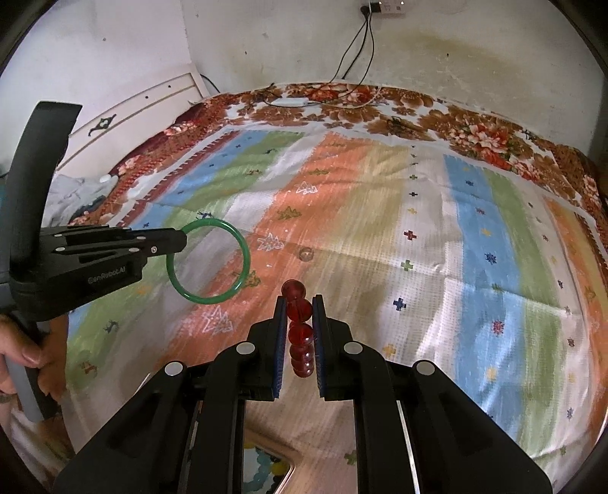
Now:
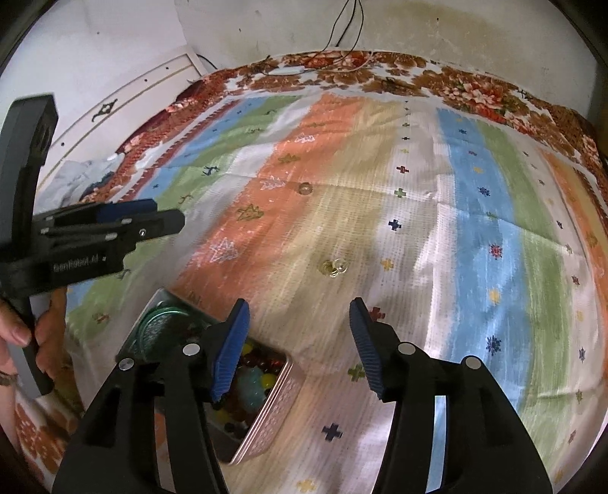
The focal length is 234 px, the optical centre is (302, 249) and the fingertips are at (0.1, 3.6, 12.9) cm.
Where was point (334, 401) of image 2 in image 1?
[330, 482]
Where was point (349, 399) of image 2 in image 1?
[345, 481]
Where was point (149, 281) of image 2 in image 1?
[137, 342]
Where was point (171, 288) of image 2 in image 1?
[161, 355]
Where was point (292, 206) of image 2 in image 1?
[290, 275]
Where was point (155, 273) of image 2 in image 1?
[142, 335]
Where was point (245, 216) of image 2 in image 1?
[240, 281]
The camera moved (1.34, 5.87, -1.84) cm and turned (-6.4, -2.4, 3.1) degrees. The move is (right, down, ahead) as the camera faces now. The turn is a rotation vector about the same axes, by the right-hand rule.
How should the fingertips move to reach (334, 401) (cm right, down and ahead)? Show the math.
Match in image 1: (330, 482)
Lens distortion: too large to triangulate
Estimated depth ≈ 16.2 cm
Right of the camera ≈ 2.6 cm
Down from the camera ≈ 12.6 cm
Offset = (right, down, depth) - fingertips = (2.6, 12.6, 16.2) - (0.1, 3.6, 12.9) = (2.5, 9.0, 3.3) cm
Between the fingers? no
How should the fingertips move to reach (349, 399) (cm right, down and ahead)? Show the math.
Match in image 1: (345, 481)
Lens distortion: too large to triangulate
Estimated depth ≈ 16.0 cm
Right of the camera ≈ 3.8 cm
Down from the camera ≈ 12.3 cm
Offset = (right, down, depth) - fingertips = (3.8, 12.3, 16.0) - (0.1, 3.6, 12.9) = (3.7, 8.7, 3.1) cm
Between the fingers? no
